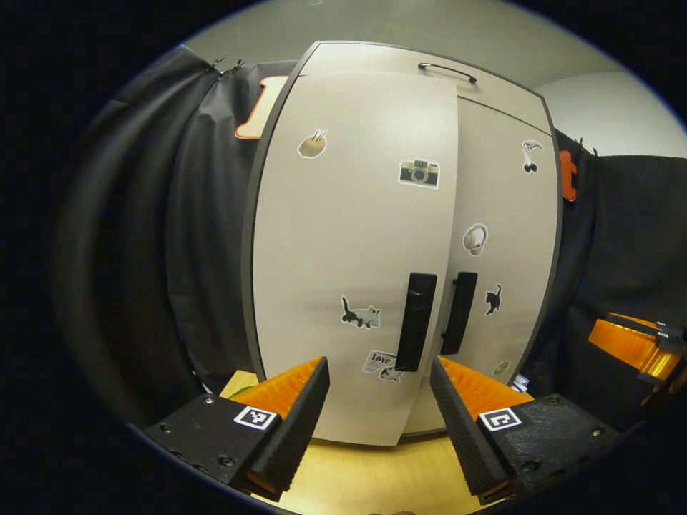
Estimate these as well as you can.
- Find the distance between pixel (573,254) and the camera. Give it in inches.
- 21 in
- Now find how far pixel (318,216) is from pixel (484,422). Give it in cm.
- 25 cm
